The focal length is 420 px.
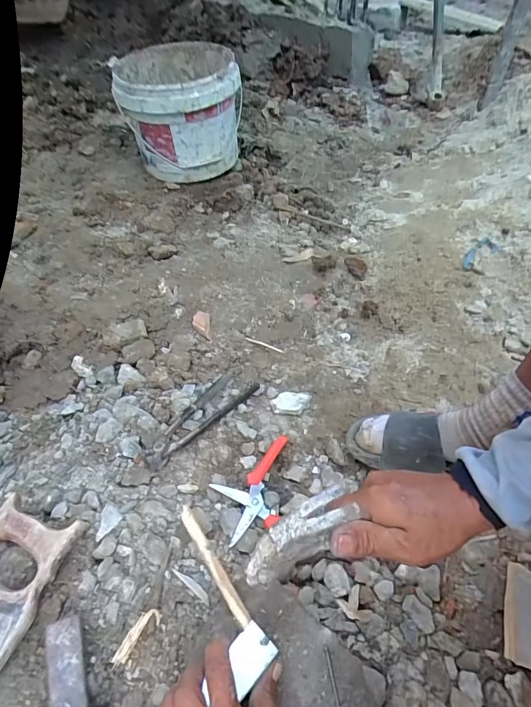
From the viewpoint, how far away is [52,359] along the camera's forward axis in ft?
2.483

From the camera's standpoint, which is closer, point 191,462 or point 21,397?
point 191,462

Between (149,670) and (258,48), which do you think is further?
(258,48)

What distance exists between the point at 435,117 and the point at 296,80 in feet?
1.629

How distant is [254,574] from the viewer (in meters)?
0.328

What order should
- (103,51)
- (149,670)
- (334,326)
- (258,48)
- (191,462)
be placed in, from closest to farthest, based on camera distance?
(149,670) → (191,462) → (334,326) → (258,48) → (103,51)

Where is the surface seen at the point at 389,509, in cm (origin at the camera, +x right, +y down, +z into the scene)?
(9.6, 12.0, 32.2)

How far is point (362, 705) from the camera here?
38.2 centimetres

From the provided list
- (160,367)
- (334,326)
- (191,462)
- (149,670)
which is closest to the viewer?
(149,670)

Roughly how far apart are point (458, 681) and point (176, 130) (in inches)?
44.89

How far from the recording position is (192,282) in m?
0.866

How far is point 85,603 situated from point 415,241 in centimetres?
89.2

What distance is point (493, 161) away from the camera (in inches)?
44.52

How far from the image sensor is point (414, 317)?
82.1 cm

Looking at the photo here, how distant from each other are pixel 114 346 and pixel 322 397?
0.393 m

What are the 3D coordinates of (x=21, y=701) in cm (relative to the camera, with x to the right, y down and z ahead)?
(-22.7, 32.4, 38.9)

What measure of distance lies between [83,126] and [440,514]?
1486 mm

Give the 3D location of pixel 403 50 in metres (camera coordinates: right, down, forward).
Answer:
(0.578, -1.268, 1.742)

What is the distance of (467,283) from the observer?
0.855m

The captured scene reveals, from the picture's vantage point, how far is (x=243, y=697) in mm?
347

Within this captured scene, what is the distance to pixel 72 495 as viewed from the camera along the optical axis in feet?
1.772

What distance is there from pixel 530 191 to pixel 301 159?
633 millimetres
